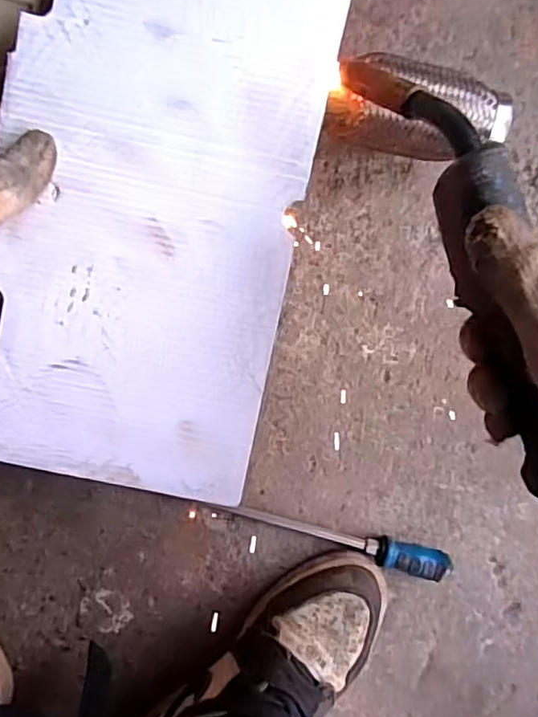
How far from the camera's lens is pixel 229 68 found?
31.8cm

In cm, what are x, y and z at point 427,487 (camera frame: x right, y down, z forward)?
(13.5, 11.2, 52.9)

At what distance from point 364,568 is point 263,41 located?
1.306 ft

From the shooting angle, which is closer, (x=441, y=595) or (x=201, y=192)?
(x=201, y=192)

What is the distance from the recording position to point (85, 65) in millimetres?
308

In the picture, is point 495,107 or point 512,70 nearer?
point 495,107

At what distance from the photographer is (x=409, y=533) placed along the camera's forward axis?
53.0cm

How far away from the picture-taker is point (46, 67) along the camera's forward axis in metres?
0.31

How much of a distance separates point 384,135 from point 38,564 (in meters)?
0.44

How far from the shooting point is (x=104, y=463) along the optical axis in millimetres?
334

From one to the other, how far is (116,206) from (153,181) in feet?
0.08

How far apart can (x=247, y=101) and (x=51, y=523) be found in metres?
0.37

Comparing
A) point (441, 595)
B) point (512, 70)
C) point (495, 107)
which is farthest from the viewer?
point (441, 595)

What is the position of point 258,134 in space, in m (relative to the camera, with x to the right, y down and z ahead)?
(-0.007, -0.127, 0.328)

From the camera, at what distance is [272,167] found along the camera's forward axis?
33.2 centimetres

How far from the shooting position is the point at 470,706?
56.4 centimetres

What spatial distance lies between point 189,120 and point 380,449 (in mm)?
319

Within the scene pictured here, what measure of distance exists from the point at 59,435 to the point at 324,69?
0.26m

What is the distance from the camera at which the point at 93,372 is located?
0.33 m

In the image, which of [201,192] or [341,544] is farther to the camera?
[341,544]

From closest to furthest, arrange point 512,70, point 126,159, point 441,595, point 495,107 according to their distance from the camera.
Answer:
point 126,159
point 495,107
point 512,70
point 441,595

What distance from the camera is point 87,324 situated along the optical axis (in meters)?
0.33

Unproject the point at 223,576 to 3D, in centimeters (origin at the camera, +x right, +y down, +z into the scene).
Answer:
(-4.2, 19.0, 51.4)
